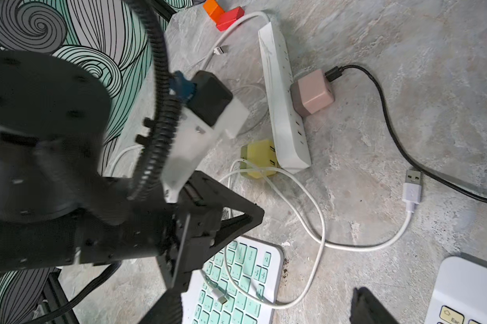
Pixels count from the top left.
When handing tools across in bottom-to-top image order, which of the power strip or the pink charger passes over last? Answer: the pink charger
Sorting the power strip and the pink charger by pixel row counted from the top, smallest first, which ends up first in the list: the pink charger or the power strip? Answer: the pink charger
